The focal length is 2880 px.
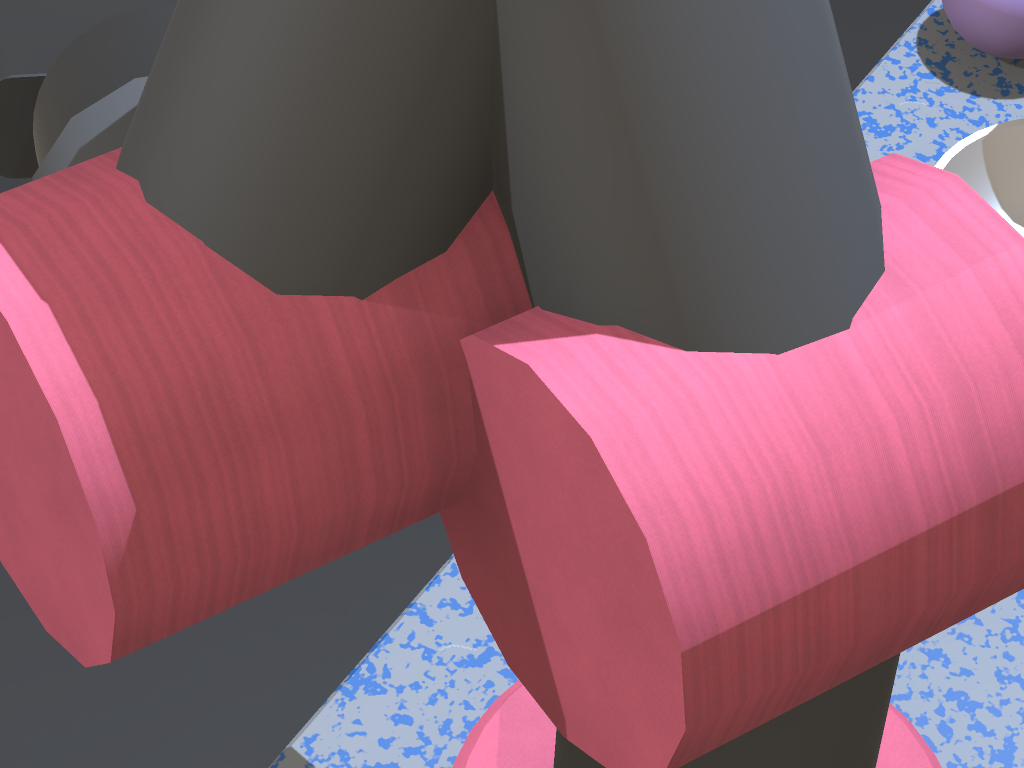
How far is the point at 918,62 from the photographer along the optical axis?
102.6 centimetres

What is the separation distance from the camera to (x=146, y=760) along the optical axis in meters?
1.698

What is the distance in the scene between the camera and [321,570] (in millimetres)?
1801

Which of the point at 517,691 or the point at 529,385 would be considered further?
the point at 517,691

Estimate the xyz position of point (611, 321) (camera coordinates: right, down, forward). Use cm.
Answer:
(2.1, -1.3, 60.8)

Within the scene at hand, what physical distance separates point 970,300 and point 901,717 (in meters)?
0.197

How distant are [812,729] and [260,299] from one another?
167 mm

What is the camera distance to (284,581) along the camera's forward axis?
2.105 feet

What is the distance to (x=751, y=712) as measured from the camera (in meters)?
0.618

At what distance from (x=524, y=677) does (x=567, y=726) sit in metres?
0.018

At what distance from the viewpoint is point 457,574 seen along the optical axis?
85.8cm

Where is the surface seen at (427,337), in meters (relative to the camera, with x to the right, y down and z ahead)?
(-0.018, -0.010, 0.622)

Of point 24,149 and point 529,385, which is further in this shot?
point 24,149

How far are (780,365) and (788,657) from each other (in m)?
0.062

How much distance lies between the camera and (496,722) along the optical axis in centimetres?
77.8

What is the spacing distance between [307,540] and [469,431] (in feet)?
0.141

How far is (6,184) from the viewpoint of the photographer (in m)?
2.031

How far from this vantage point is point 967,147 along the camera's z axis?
0.957 m

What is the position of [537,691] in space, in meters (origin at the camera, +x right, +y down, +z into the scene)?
(0.006, 0.071, 0.665)
